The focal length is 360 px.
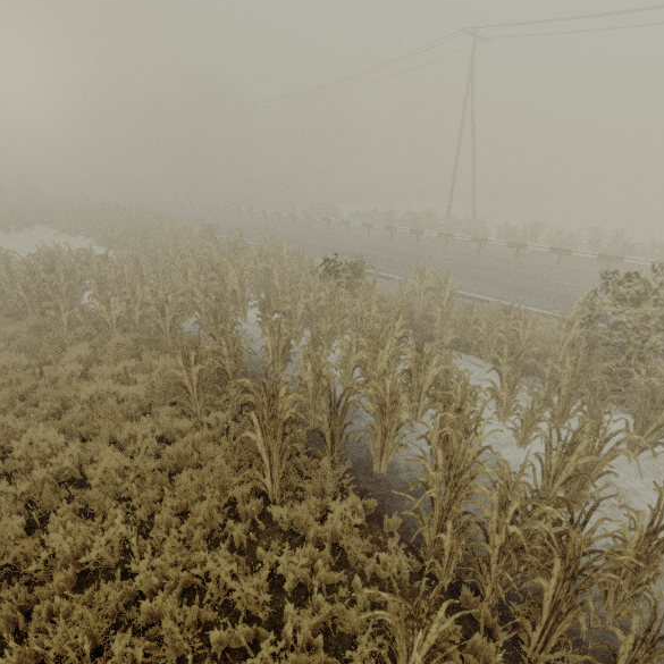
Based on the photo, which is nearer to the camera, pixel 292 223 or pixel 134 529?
pixel 134 529

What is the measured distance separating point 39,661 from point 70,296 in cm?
1132

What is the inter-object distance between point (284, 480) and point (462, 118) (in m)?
27.4

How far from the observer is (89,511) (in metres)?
5.18

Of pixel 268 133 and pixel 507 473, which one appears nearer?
pixel 507 473

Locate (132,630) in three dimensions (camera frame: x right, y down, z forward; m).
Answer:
(-2.23, 3.33, 3.97)

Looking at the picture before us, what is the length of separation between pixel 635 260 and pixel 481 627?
1771cm

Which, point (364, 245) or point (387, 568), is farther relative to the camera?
point (364, 245)

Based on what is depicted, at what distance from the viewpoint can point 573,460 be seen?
16.2 ft

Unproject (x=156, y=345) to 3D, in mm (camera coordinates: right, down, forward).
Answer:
(-4763, 372, 9723)

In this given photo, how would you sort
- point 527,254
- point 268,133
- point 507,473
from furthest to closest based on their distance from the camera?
point 268,133 > point 527,254 > point 507,473

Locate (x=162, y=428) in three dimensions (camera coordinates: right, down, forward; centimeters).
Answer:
(-309, 176, 654)

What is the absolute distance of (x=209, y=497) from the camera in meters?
4.94

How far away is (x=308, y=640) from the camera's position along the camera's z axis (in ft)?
12.5

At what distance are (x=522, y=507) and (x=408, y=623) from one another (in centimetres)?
170

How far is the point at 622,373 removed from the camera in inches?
314

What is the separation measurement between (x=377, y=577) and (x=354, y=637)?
728 mm

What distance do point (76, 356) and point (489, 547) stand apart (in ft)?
30.5

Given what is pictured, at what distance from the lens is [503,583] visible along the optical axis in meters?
4.09

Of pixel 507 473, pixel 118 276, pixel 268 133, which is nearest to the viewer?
pixel 507 473

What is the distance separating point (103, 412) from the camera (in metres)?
6.62
